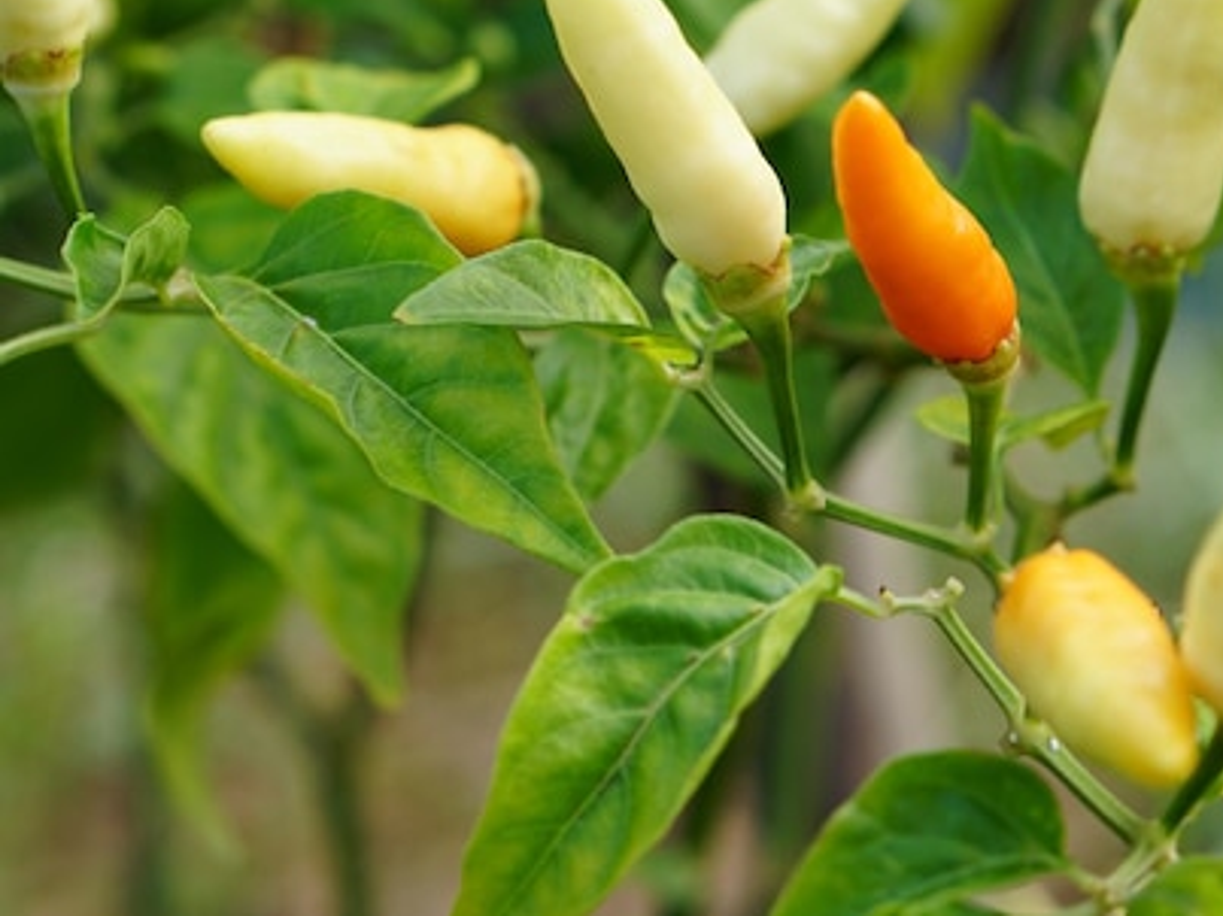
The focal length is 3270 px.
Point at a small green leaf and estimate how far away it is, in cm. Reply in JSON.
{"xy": [1045, 250], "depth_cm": 36.4}
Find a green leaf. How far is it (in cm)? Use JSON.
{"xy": [408, 374], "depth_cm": 30.9}
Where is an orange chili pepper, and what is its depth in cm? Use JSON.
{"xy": [918, 241], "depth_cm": 30.6}
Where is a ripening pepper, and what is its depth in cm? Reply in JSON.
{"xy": [657, 98], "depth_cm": 30.1}
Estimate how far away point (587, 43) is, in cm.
30.1
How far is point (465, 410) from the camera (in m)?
0.306
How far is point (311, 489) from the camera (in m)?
0.394
